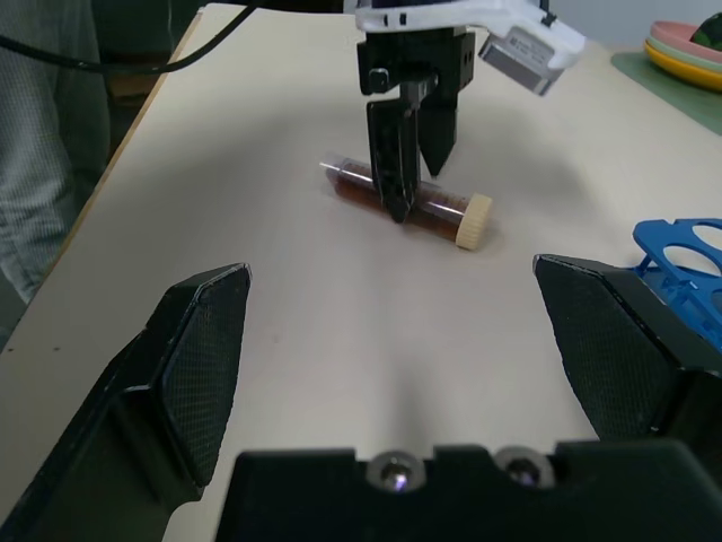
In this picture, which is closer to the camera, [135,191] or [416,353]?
[416,353]

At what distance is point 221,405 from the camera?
0.080m

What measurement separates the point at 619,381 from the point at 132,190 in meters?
0.285

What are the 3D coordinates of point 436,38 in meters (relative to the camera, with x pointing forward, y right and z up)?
(0.218, 0.038, 0.113)

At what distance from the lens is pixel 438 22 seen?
19.9 centimetres

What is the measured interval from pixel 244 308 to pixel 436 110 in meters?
0.207

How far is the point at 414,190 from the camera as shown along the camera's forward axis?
10.04 inches

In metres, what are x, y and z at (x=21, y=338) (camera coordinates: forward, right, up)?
(0.194, -0.147, -0.030)

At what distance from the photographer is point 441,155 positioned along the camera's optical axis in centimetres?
28.6

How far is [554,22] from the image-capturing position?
19.4 centimetres

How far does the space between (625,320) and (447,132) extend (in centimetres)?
22.4

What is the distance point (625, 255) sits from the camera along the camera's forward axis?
0.914 ft

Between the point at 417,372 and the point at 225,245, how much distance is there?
0.126 m

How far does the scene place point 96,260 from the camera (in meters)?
0.234

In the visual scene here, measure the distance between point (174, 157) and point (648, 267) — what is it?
30.5 centimetres

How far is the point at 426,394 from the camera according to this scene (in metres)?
0.193

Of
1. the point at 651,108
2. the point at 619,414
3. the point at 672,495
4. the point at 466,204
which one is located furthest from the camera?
the point at 651,108

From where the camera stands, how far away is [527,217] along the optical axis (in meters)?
0.296

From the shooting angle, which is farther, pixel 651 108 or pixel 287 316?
pixel 651 108

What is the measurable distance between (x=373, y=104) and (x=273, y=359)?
133 millimetres

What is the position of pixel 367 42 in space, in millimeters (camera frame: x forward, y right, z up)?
(221, 5, 113)

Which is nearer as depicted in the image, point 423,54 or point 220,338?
point 220,338

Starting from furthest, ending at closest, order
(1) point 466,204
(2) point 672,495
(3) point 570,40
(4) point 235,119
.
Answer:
(4) point 235,119
(1) point 466,204
(3) point 570,40
(2) point 672,495
